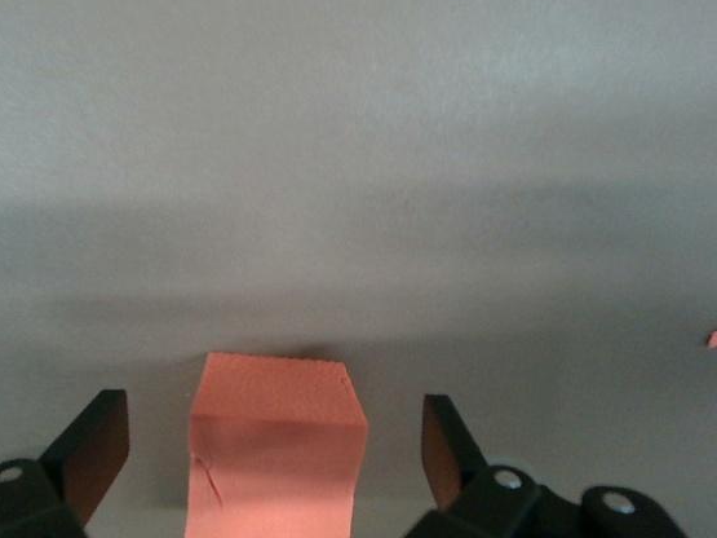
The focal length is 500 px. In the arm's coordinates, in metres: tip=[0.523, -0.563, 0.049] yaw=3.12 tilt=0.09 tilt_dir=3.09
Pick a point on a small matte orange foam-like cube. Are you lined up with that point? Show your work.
Small matte orange foam-like cube: pixel (275, 448)
Where the gripper would land: (276, 422)
Offset right in the picture ≈ -0.001 m
Offset up in the picture ≈ -0.004 m
Picture right, in the arm's axes = (cos(yaw), sin(yaw)) = (cos(3.12), sin(3.12)) = (-1.000, 0.022)
Picture up, in the arm's axes = (-sin(yaw), cos(yaw)) = (-0.022, -1.000)
Move = offset right · picture right + offset up · picture up = -0.001 · (-1.000, 0.022) + (-0.004) · (-0.022, -1.000) = (0.001, 0.004) m
Goal = tip + move = (0.523, -0.563) + (0.001, 0.004) = (0.524, -0.559) m
Distance to move = √(0.001² + 0.004²) = 0.004 m
Lined up (within 0.02 m)? 0.004 < 0.02, so yes
